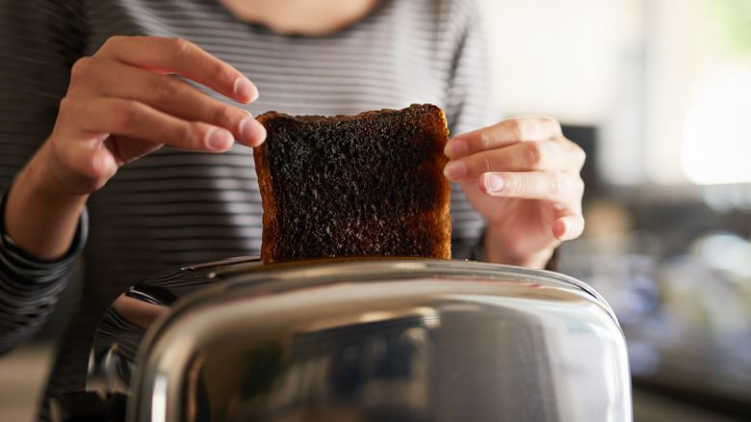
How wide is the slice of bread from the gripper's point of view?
10.5cm
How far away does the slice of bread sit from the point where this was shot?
41.2cm
